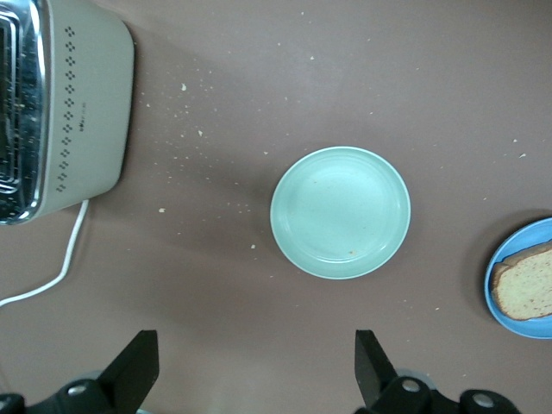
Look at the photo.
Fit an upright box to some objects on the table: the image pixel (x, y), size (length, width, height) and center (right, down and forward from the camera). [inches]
mint green plate: [338, 212], [7.7, 7.6, 0.7], [3.6, 0.5, 19.4] in

